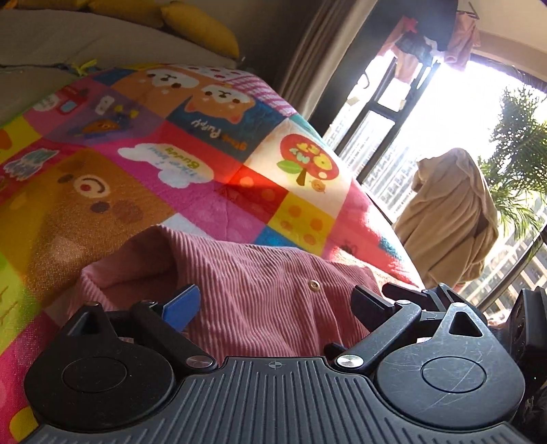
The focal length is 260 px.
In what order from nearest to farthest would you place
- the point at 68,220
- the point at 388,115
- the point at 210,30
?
the point at 68,220
the point at 210,30
the point at 388,115

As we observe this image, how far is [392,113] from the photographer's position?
2607mm

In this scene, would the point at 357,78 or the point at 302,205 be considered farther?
the point at 357,78

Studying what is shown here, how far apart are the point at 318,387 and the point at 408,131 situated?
9.986 ft

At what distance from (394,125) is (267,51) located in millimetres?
2087

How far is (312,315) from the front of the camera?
197 mm

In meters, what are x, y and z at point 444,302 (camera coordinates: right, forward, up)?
(0.179, 0.216, -0.080)

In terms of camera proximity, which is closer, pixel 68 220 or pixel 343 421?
pixel 343 421

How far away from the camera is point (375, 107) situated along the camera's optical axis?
9.427ft

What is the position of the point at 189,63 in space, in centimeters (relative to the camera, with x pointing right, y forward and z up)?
(-36.5, 90.3, 70.5)

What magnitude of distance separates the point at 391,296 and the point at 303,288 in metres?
0.105

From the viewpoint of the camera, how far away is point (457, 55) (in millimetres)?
1297

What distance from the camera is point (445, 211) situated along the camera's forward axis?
850mm

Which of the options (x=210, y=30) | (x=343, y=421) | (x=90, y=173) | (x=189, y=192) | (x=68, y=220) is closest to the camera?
(x=343, y=421)

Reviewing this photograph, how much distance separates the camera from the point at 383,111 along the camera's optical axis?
2.742 m

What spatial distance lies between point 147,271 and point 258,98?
1.672 ft

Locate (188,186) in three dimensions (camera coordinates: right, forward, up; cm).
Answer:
(-12.5, 36.0, 5.7)

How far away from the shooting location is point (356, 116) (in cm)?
316.8

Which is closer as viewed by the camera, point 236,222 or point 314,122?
point 236,222

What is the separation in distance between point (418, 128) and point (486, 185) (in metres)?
1.954

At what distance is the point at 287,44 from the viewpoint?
946 mm

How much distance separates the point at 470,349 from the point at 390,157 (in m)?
3.019

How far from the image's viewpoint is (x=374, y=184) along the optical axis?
9.262ft
